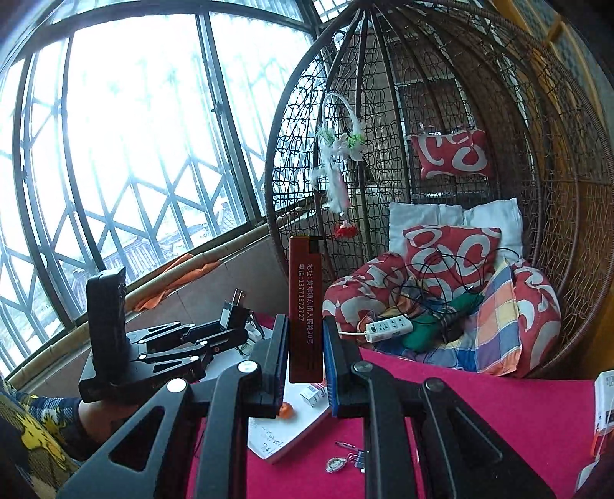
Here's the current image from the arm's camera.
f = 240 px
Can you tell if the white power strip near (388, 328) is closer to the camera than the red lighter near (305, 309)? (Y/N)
N

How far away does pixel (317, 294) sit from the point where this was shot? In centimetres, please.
about 11.8 centimetres

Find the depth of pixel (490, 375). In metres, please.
about 0.348 metres

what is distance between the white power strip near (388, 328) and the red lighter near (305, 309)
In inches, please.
about 21.5 inches

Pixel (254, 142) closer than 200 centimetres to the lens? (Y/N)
Y

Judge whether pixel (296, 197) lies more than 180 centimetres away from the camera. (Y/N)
N

